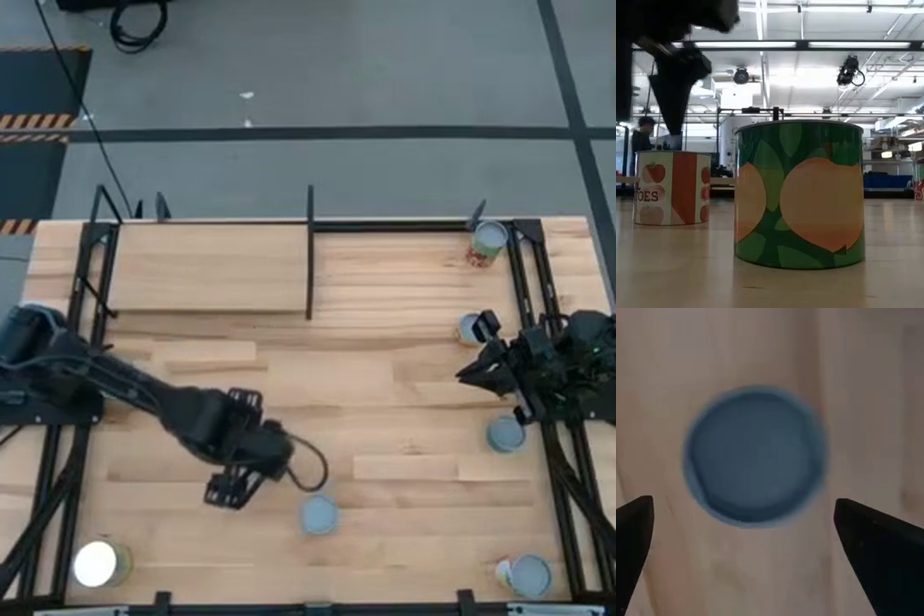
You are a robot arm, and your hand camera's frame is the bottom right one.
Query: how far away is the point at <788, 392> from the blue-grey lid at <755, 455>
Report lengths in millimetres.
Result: That's roughly 44mm.
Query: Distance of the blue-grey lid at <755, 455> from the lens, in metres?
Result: Maybe 0.182m.
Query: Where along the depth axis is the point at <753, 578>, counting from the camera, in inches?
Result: Close to 8.1in.
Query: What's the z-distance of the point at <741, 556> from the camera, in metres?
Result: About 0.201m from the camera.
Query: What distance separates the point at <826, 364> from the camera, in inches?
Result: The depth is 6.8in.
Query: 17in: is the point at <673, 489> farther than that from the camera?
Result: no
